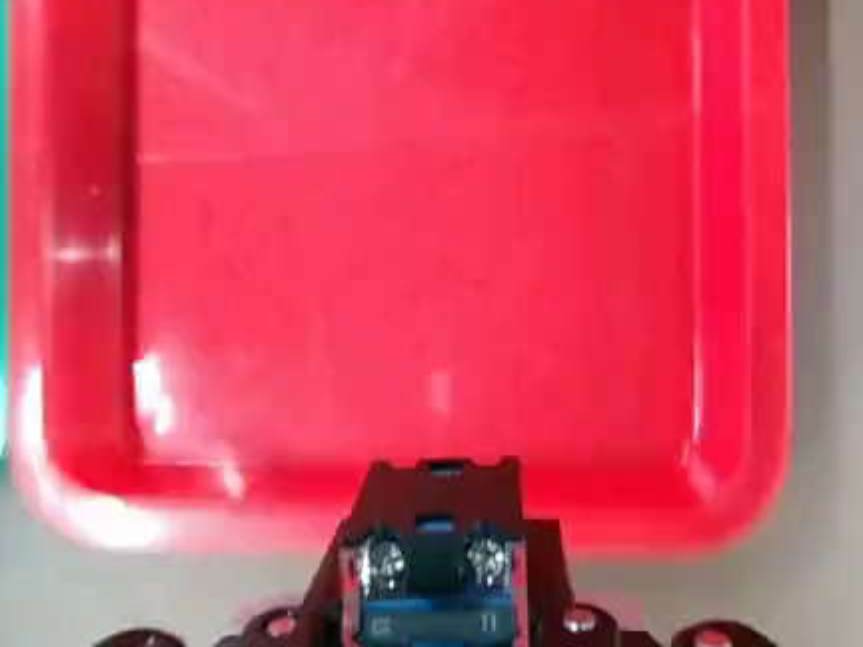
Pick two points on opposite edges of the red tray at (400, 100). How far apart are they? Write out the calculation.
True size ≈ 25.9 cm
Opposite edges: (14, 175), (786, 175)
Size in pixels = 786 - 14 = 772 px
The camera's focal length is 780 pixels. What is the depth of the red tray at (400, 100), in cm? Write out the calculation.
Depth = focal length × true size / size in pixels = 780 × 25.9 / 772 = 26.2 cm
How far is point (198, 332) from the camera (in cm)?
28.7
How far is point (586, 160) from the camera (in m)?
0.276
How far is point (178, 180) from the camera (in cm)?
28.8
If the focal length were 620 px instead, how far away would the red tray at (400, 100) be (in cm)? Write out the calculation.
Depth = focal length × true size / size in pixels = 620 × 25.9 / 772 = 20.8 cm
